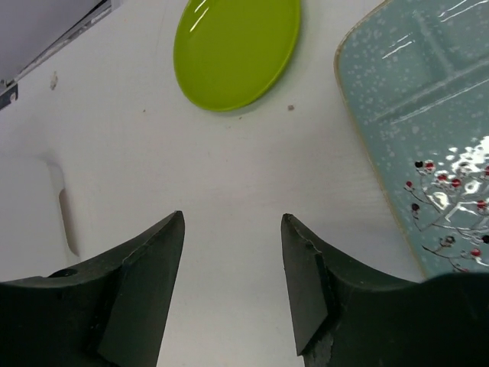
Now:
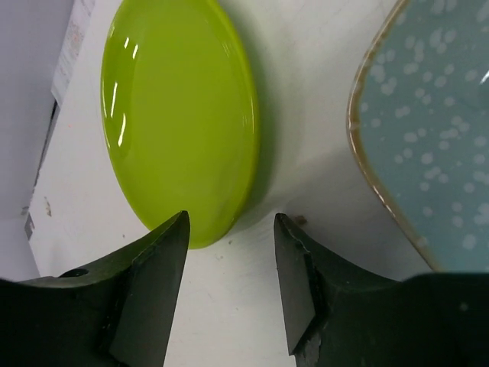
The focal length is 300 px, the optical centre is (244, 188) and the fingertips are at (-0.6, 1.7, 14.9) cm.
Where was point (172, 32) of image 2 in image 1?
out of view
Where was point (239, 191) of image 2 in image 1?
[262, 85]
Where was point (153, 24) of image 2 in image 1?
out of view
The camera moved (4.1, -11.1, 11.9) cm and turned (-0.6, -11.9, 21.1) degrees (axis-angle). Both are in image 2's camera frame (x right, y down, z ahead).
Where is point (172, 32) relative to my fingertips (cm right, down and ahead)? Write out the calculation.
In image 1: out of view, so can't triangulate
Estimated depth: about 16.6 cm
Right of the camera = (x - centre x) * depth / focal length = (172 - 244) * 16.6 / 300 = -4.0 cm
Down from the camera = (y - centre y) * depth / focal length = (32 - 188) * 16.6 / 300 = -8.6 cm
Offset = (right, down, depth) - fingertips = (-4.0, -8.6, 16.6) - (-0.6, 1.7, 14.9) = (-3.4, -10.3, 1.7) cm
If I closed now, would that point be between the fingertips? no
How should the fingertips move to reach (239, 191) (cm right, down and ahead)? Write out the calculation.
In image 1: (262, 85)
Lens distortion: small
Corrected for the turn = (262, 85) rotated by (0.6, 11.9, -21.1) degrees = (284, 68)
Disparity in y = 68 - 191 = -123 px
Pixels from centre = 68 - 188 = -120 px
Depth = (focal length * move down - pixels from centre * move ahead) / disparity = (300 * (-11.1) - (-120) * 11.9) / (-123) = (-3330 - (-1428)) / (-123) = -1902 / (-123) = 15.5 cm
Right of the camera = (x - centre x) * depth / focal length = (239 - 244) * 15.5 / 300 = -0.3 cm
Down from the camera = (y - centre y) * depth / focal length = (191 - 188) * 15.5 / 300 = 0.2 cm
Offset = (right, down, depth) - fingertips = (-0.3, 0.2, 15.5) - (-0.6, 1.7, 14.9) = (0.3, -1.5, 0.6) cm
If I closed now, would that point be between the fingertips? maybe
